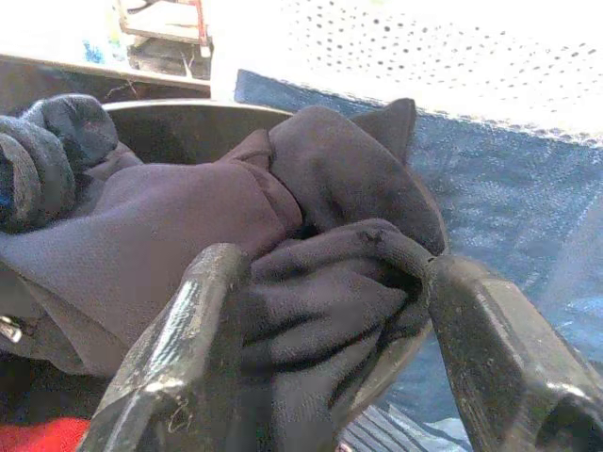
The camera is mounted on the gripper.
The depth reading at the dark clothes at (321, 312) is twelve centimetres.
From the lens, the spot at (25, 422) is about fourteen centimetres away.
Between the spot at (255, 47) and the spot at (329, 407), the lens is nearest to the spot at (329, 407).
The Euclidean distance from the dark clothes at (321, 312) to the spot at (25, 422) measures twelve centimetres.
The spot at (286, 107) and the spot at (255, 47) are five centimetres apart.
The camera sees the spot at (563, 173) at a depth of twenty-seven centimetres.
